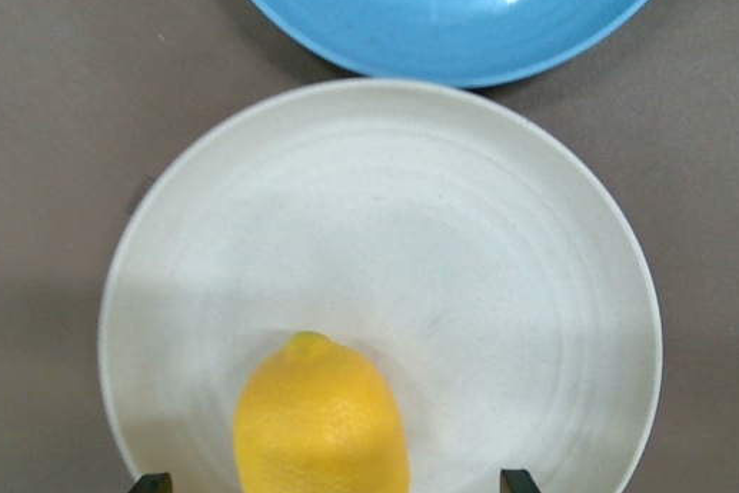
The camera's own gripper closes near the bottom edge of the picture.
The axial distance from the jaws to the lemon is 2 cm.
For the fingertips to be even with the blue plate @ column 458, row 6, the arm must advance 7 cm.
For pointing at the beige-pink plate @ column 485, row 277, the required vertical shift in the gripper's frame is up.
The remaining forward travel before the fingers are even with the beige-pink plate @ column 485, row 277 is 7 cm.
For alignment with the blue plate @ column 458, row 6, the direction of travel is right.
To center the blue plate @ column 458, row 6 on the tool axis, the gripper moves 4 cm to the right and 16 cm up.
